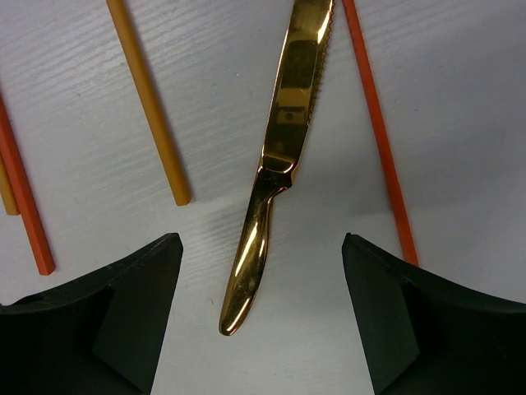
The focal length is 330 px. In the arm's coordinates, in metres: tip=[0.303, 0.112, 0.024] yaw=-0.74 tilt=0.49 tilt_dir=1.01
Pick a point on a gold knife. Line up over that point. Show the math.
Gold knife: pixel (278, 156)
Going straight down, the gripper lands at: (263, 226)
Offset right in the picture ≈ 0.008 m
Offset up in the picture ≈ 0.036 m
Picture right, in the arm's axes = (cos(yaw), sin(yaw)) = (cos(-0.74), sin(-0.74)) = (0.738, -0.674)
Picture up, in the arm's axes = (-sin(yaw), cos(yaw)) = (0.674, 0.738)
Move = offset right × picture right + offset up × picture up = 0.008 × (0.738, -0.674) + 0.036 × (0.674, 0.738) = (0.030, 0.021) m
New position = tip + move = (0.303, 0.112) + (0.030, 0.021) = (0.333, 0.133) m
Distance to move = √(0.030² + 0.021²) = 0.037 m
Already lined up (within 0.02 m)? 0.037 ≥ 0.02, so no
